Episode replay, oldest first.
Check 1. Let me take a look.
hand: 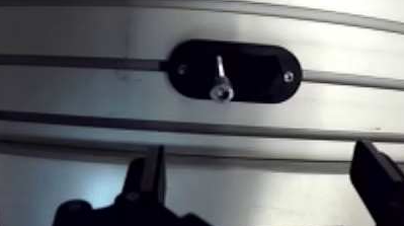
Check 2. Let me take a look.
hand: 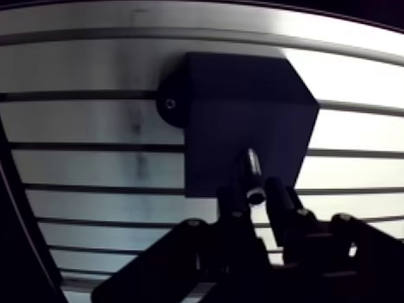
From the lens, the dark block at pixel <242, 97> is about 18 cm away.
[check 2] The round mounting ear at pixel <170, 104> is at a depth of 24 cm.
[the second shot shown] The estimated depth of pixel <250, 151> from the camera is 19 cm.
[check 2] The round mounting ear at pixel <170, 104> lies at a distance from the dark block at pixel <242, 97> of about 8 cm.
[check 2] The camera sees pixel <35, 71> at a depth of 23 cm.
